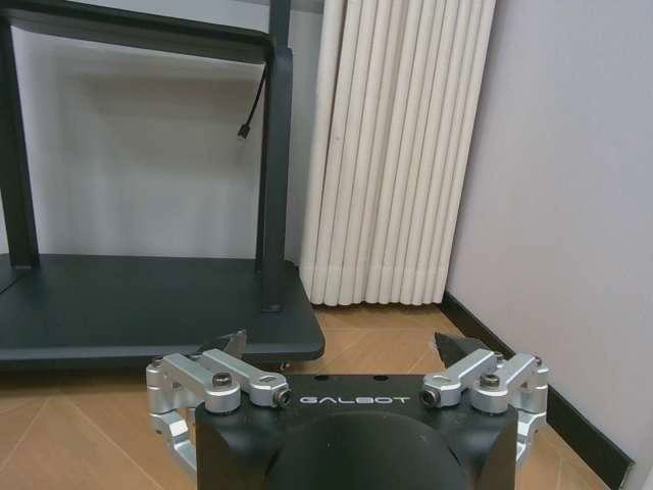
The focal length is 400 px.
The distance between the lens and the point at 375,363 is 83.3cm.
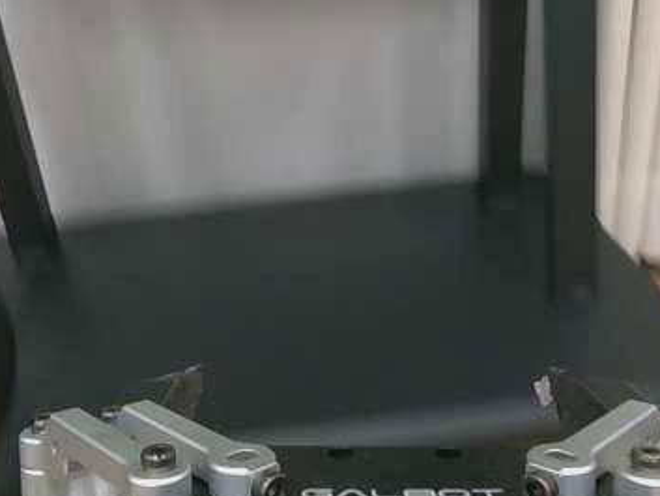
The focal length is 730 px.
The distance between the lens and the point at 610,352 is 59.9cm.
